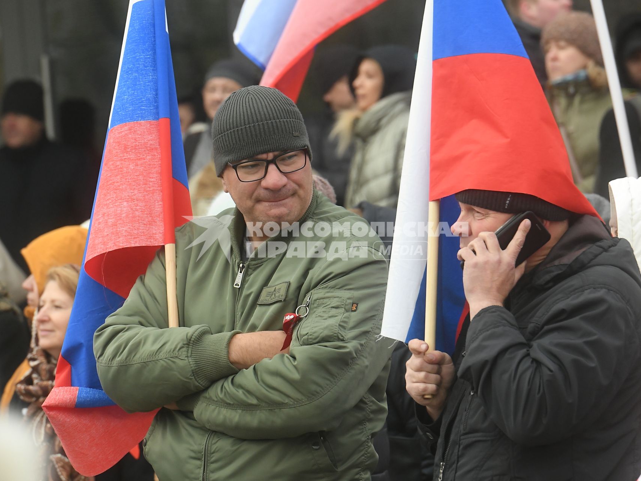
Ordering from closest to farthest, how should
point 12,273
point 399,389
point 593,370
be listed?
point 593,370
point 399,389
point 12,273

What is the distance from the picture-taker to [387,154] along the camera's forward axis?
9.62 m

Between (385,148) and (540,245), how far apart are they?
5.35 metres

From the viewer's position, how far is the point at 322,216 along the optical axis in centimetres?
529

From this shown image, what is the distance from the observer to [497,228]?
14.6 feet

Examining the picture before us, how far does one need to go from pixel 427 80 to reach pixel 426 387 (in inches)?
46.7

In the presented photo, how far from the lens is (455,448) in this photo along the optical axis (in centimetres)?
440

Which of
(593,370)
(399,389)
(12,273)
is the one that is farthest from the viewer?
(12,273)

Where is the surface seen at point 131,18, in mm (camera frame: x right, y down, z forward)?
(-698, -821, 6134)

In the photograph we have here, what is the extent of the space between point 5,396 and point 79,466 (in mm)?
2507

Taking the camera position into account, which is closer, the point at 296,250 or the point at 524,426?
the point at 524,426

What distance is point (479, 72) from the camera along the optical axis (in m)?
4.89

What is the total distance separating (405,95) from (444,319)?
186 inches

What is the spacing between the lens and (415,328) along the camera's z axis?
17.6 feet

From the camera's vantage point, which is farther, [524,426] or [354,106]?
[354,106]

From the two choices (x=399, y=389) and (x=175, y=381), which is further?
(x=399, y=389)

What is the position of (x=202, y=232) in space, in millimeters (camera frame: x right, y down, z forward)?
(-398, -28, 5575)

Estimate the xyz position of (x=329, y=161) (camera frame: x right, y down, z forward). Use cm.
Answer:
(6, -52, 1089)

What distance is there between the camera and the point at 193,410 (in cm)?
490

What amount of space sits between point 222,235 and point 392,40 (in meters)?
7.97

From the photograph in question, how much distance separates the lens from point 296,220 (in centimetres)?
523

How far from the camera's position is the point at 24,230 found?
1175 centimetres

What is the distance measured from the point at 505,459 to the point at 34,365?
12.7 feet
